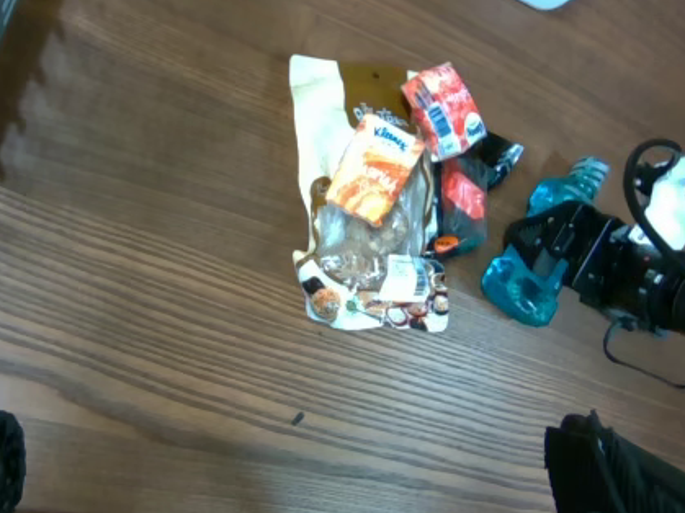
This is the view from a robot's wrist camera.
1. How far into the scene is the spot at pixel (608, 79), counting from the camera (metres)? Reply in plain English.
From where the picture was taken, the spot at pixel (608, 79) is about 0.587 meters away.
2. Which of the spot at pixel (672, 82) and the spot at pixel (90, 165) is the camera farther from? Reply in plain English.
Looking at the spot at pixel (672, 82) and the spot at pixel (90, 165), the one further back is the spot at pixel (672, 82).
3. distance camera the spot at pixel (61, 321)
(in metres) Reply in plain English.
From the lens, the spot at pixel (61, 321) is about 0.364 meters away.
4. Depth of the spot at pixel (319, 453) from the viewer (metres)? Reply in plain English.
The spot at pixel (319, 453) is at a depth of 0.450 meters.
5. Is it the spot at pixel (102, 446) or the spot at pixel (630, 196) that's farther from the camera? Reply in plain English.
Between the spot at pixel (102, 446) and the spot at pixel (630, 196), the more distant from the lens is the spot at pixel (630, 196).
